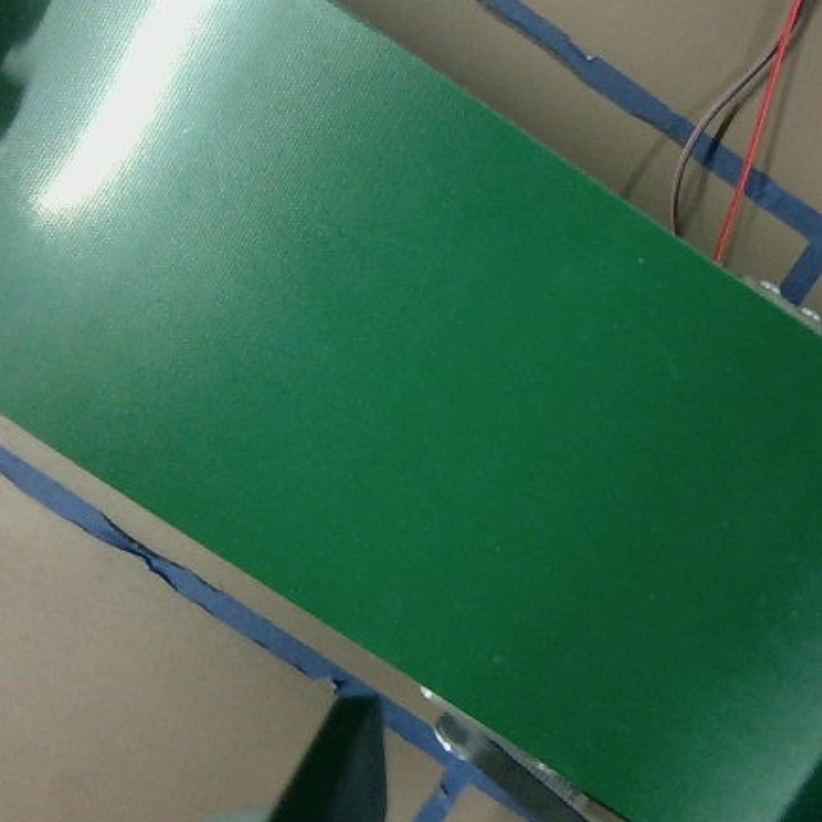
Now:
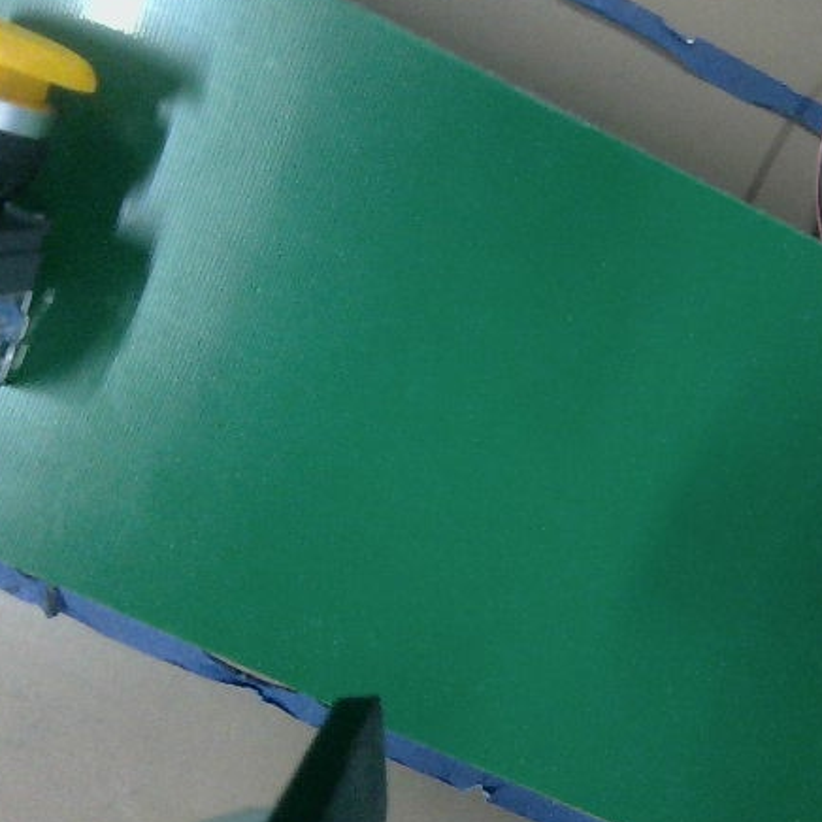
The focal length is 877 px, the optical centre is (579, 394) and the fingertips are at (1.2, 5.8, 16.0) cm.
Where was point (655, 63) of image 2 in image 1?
[558, 71]
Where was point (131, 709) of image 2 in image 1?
[30, 561]
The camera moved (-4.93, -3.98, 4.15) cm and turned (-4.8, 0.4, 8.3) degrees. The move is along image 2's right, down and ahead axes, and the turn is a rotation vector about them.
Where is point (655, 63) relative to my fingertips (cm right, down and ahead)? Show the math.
Match in image 1: (558, 71)
Lens distortion: small
Without the rotation = (558, 71) rotated by (4.8, -0.4, -8.3) degrees = (498, -8)
Disparity in x = 498 - 655 = -157 px
Pixels from centre = 498 - 579 = -81 px
Depth = (focal length × move right - pixels from centre × move ahead) / disparity = (877 × (-4.93) - (-81) × 4.15) / (-157) = (-4323.61 - (-336.15)) / (-157) = -3987.46 / (-157) = 25.4 cm
Right of the camera = (x - centre x) × depth / focal length = (655 - 579) × 25.4 / 877 = 2.2 cm
Down from the camera = (y - centre y) × depth / focal length = (63 - 394) × 25.4 / 877 = -9.6 cm
Offset = (right, down, depth) - fingertips = (2.2, -9.6, 25.4) - (1.2, 5.8, 16.0) = (1.0, -15.4, 9.4) cm
If I closed now, would that point be between the fingertips? no
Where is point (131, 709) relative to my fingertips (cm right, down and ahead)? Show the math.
Match in image 1: (30, 561)
Lens distortion: small
Without the rotation = (30, 561) rotated by (4.8, -0.4, -8.3) degrees = (55, 563)
Disparity in y = 563 - 709 = -146 px
Pixels from centre = 563 - 394 = 169 px
Depth = (focal length × move down - pixels from centre × move ahead) / disparity = (877 × (-3.98) - 169 × 4.15) / (-146) = (-3490.46 - 701.35) / (-146) = -4191.81 / (-146) = 28.7 cm
Right of the camera = (x - centre x) × depth / focal length = (131 - 579) × 28.7 / 877 = -14.7 cm
Down from the camera = (y - centre y) × depth / focal length = (709 - 394) × 28.7 / 877 = 10.3 cm
Offset = (right, down, depth) - fingertips = (-14.7, 10.3, 28.7) - (1.2, 5.8, 16.0) = (-15.9, 4.5, 12.7) cm
If I closed now, would that point be between the fingertips? no
